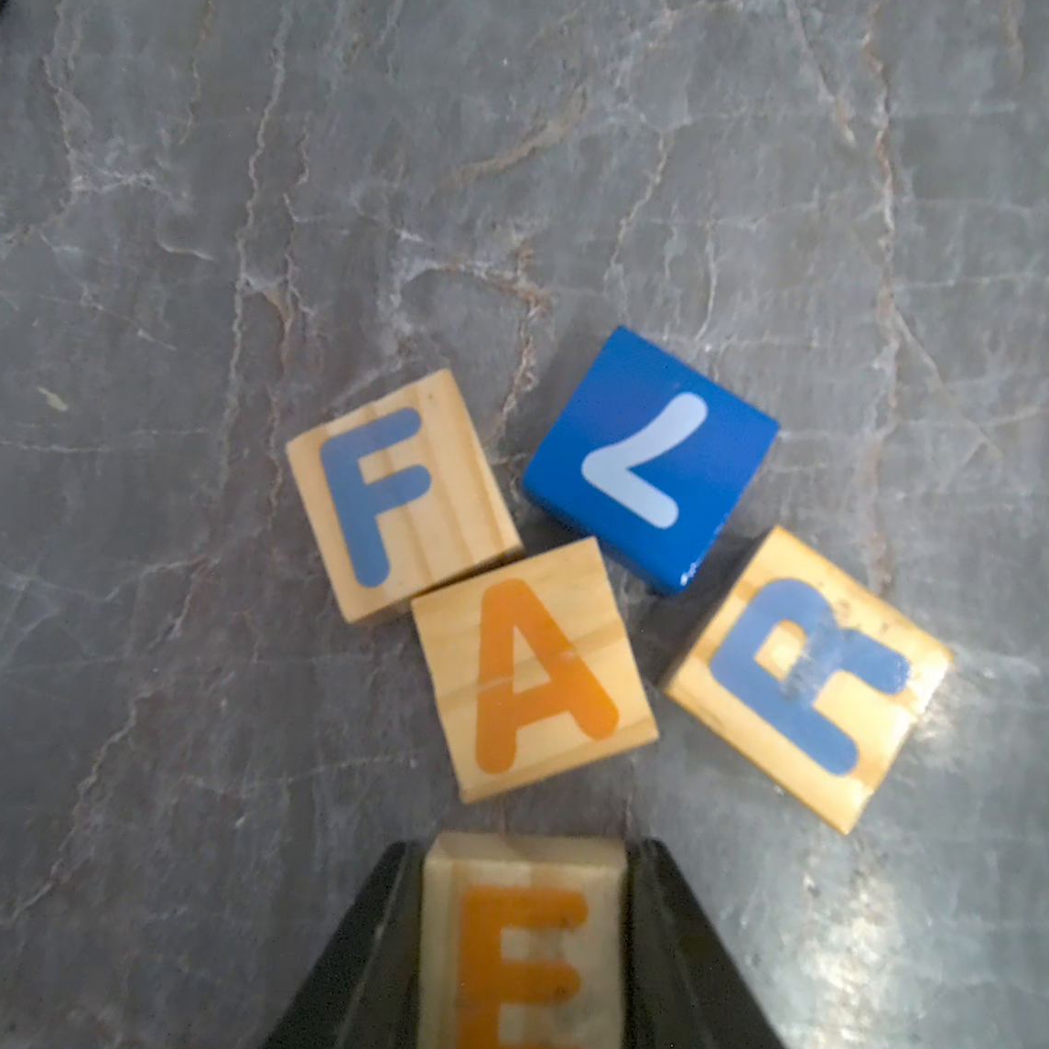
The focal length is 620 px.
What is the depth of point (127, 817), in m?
0.105
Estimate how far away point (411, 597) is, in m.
0.095
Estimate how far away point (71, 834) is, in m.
0.106
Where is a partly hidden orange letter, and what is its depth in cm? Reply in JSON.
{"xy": [554, 907], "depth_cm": 8.3}
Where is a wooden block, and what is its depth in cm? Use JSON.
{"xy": [401, 499], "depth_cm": 9.6}
